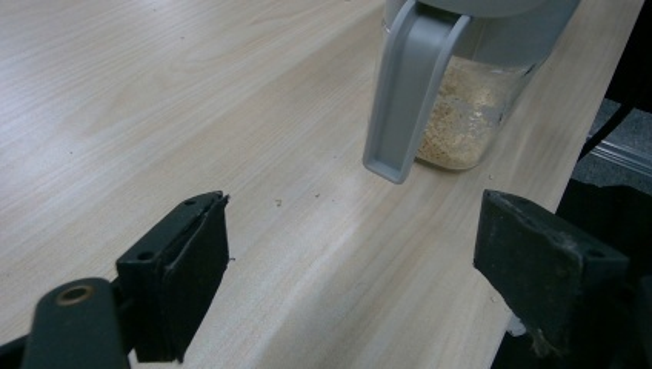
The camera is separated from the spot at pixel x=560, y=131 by 8.3 inches.
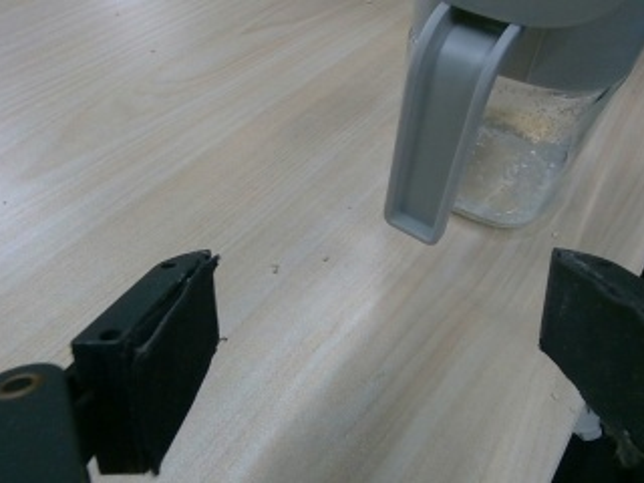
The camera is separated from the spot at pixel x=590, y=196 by 7.6 inches.
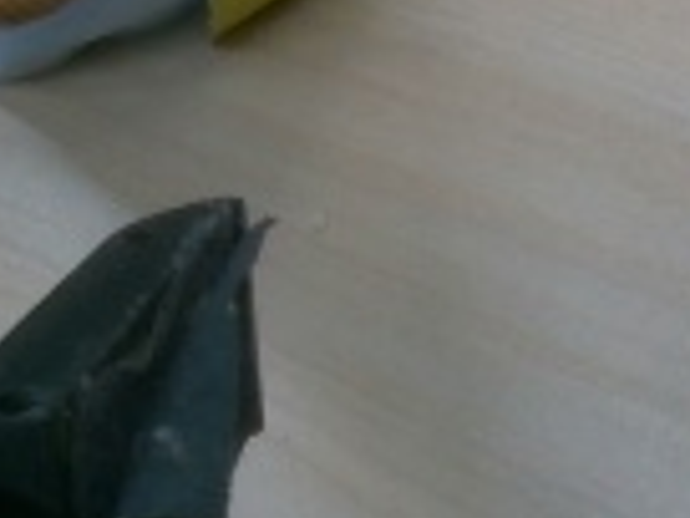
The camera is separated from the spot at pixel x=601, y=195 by 6.1 inches.
